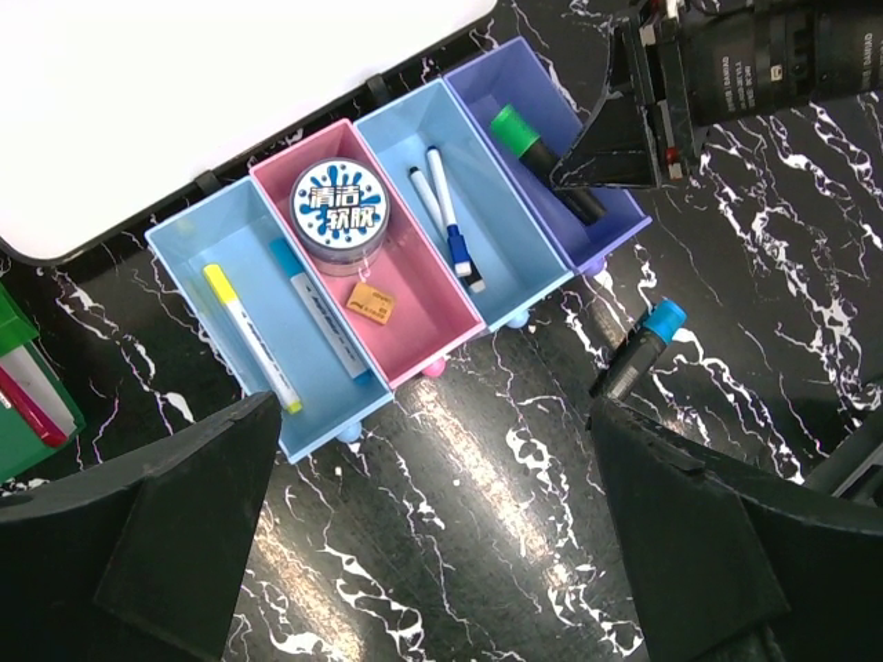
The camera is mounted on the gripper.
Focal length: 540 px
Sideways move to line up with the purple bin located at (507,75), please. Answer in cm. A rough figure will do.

It comes to 5 cm right.

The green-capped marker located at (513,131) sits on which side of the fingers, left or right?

Hmm, right.

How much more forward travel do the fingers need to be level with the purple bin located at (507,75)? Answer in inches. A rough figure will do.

14 in forward.

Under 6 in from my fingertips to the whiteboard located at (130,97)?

Nope

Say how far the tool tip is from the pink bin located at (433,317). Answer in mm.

Distance is 269 mm.

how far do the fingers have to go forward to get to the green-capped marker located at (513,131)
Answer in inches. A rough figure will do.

Around 12 in to go.

